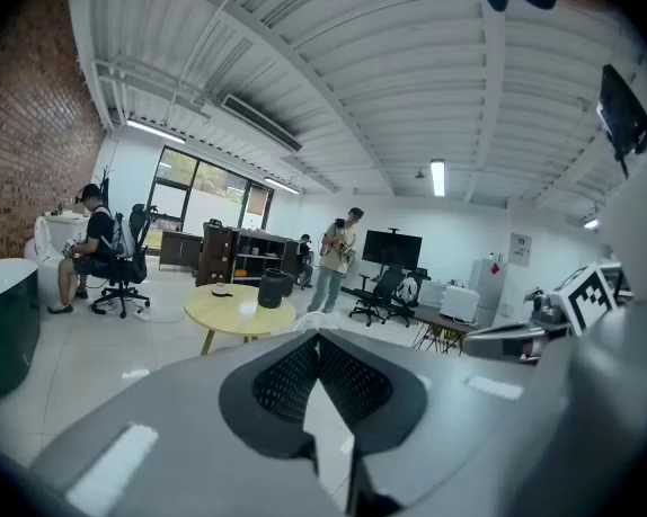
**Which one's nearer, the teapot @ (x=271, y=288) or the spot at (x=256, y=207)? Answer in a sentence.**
Comparing how far the teapot @ (x=271, y=288) and the spot at (x=256, y=207) are from the camera, the nearer is the teapot @ (x=271, y=288).

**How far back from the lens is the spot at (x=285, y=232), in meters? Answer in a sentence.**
Relative to the camera, the spot at (x=285, y=232) sits at a depth of 5.768 m.

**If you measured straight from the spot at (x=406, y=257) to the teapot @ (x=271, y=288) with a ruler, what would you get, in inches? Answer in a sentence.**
The distance of the spot at (x=406, y=257) from the teapot @ (x=271, y=288) is about 123.8 in.

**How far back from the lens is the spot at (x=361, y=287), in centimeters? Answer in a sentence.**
The distance between the lens and the spot at (x=361, y=287) is 422.1 cm.

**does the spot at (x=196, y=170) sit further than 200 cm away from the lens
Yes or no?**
Yes

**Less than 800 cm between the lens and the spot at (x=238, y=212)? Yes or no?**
Yes

